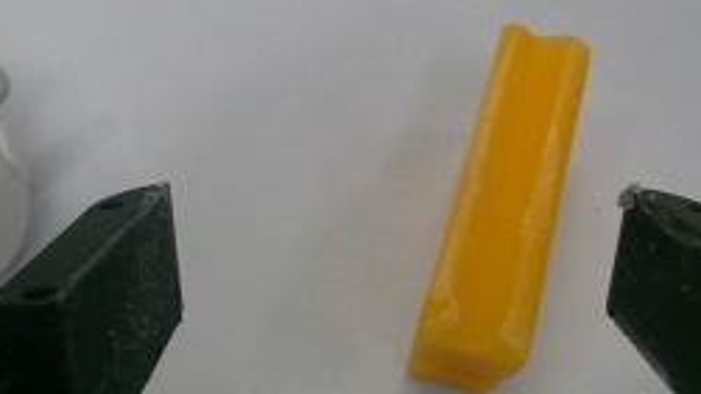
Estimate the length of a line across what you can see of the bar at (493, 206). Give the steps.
Physical size ≈ 2.8 cm
Edges: (456, 197), (554, 223)
Size in pixels = √((554 − 456)² + (223 − 197)²) = 101 px
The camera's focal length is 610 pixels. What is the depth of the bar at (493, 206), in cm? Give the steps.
Depth = focal length × physical size ÷ size in pixels = 610 × 2.8 ÷ 101 = 16.9 cm
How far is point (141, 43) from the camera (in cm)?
28.3
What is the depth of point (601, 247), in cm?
23.6
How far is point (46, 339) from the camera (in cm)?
7.2
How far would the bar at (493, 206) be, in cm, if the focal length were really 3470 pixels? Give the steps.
Depth = focal length × physical size ÷ size in pixels = 3470 × 2.8 ÷ 101 = 96.2 cm
